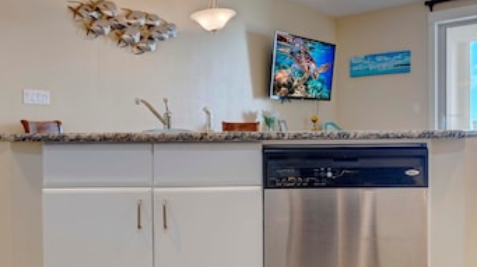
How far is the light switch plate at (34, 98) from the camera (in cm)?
332.5
